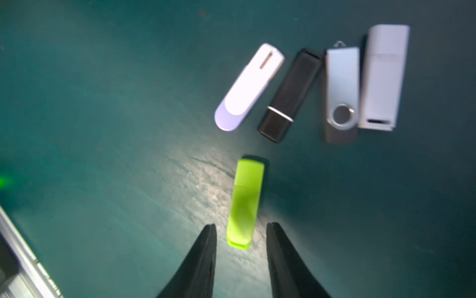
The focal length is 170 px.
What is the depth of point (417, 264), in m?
0.107
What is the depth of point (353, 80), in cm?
10.1
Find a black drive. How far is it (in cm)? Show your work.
Pixel: (289, 95)
Endpoints: (278, 88), (303, 102)
Apparent size = √((303 − 278)² + (102 − 88)²) = 29 px
True size ≈ 1.8 cm
Depth = focal length × true size ÷ apparent size = 170 × 1.8 ÷ 29 = 10.6 cm
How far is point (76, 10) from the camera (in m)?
0.136
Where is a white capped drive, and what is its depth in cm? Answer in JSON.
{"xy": [382, 77], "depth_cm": 10.0}
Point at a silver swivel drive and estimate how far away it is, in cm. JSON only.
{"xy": [341, 87], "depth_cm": 10.2}
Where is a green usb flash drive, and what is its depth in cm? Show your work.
Pixel: (246, 204)
Endpoints: (232, 199), (258, 205)
Apparent size = √((258 − 232)² + (205 − 199)²) = 27 px
True size ≈ 1.9 cm
Depth = focal length × true size ÷ apparent size = 170 × 1.9 ÷ 27 = 12.0 cm
